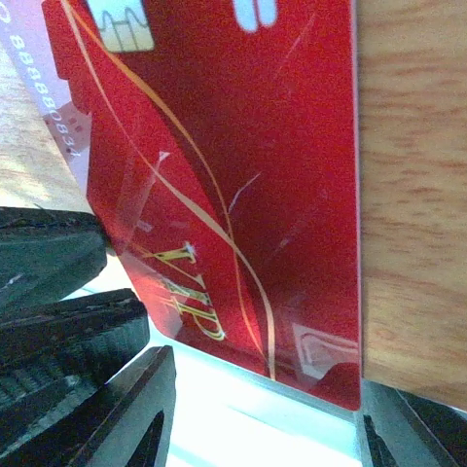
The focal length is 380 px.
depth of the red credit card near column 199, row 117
It's about 0.048 m away.
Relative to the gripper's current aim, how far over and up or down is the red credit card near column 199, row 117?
0.008 m left and 0.064 m up should do it.
